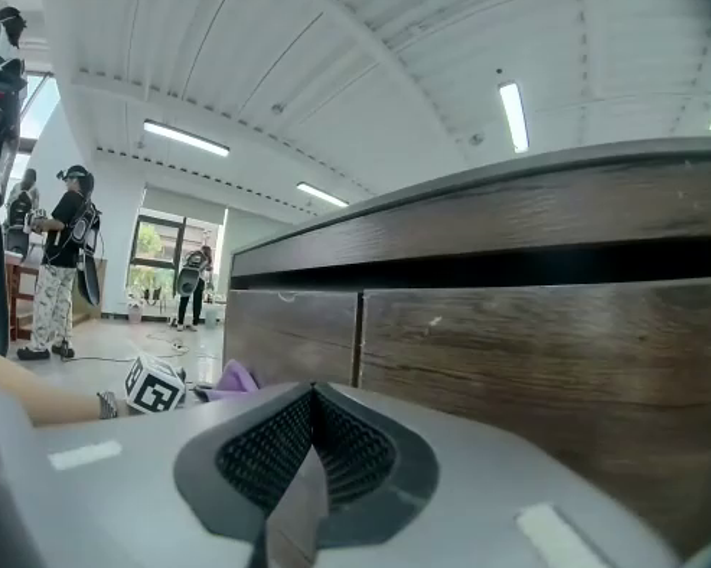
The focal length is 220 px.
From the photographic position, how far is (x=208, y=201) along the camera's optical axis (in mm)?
3754

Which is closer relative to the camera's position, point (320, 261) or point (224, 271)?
point (320, 261)

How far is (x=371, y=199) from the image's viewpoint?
0.714 feet

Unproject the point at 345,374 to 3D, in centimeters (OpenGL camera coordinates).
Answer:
(-0.9, -9.6, -22.4)

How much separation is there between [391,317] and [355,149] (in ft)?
11.474

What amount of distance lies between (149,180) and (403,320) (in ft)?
16.243

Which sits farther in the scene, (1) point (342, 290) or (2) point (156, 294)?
(2) point (156, 294)

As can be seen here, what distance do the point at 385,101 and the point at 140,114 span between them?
3.273 meters

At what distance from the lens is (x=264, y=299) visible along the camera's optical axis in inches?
13.48

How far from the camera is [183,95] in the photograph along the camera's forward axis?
5.111ft

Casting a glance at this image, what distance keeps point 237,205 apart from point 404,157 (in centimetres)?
347.6

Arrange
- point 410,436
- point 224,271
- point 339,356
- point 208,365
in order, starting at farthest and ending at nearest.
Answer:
point 224,271, point 208,365, point 339,356, point 410,436

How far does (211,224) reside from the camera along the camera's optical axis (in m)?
3.858

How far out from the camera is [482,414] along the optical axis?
0.141m

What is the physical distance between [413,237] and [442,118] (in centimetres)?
314.4

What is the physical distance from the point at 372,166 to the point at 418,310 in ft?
12.669

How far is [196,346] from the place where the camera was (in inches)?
80.74

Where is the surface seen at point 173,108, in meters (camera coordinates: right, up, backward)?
(-2.056, 2.108, -1.567)

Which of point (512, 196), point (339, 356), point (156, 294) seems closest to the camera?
point (512, 196)

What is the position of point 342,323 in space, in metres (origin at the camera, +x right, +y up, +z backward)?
(-0.013, -0.043, -0.234)

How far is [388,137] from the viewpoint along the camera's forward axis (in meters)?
2.757

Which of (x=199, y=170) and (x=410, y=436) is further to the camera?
(x=199, y=170)

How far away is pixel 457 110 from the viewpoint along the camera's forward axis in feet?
7.091
